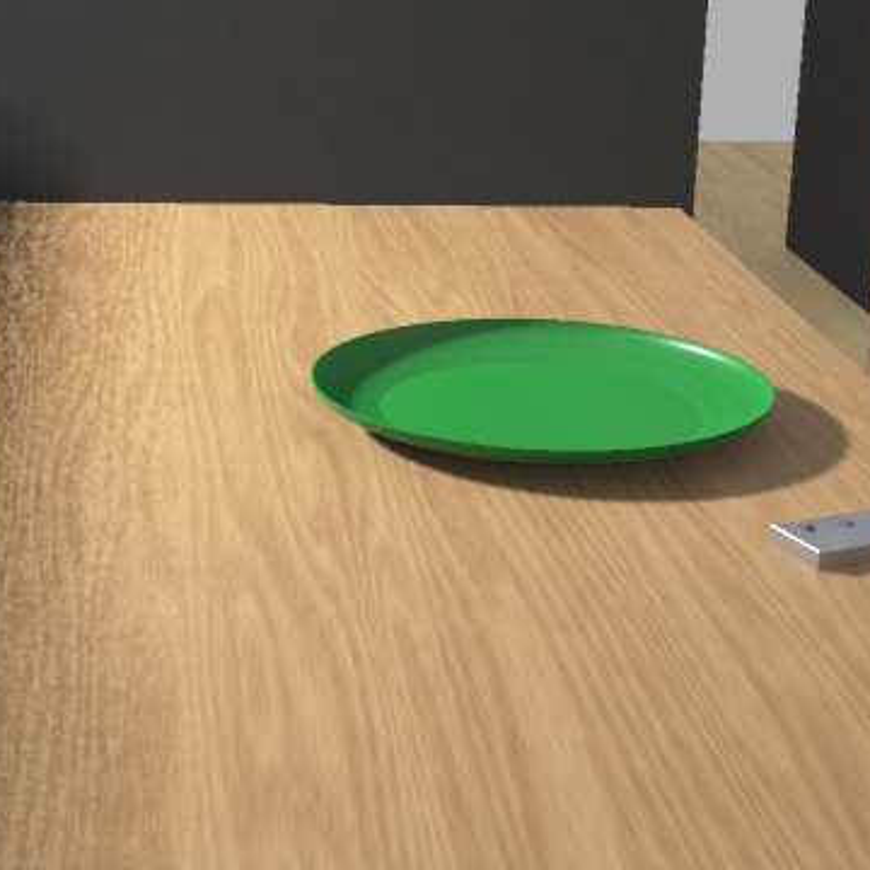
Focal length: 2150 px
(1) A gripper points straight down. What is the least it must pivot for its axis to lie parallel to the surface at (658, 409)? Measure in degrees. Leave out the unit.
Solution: 90
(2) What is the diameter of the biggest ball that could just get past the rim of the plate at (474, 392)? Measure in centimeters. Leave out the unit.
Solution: 24.0
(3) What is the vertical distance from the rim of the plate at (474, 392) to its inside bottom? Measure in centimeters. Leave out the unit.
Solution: 1.8
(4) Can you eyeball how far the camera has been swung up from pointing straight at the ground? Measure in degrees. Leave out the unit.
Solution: 72
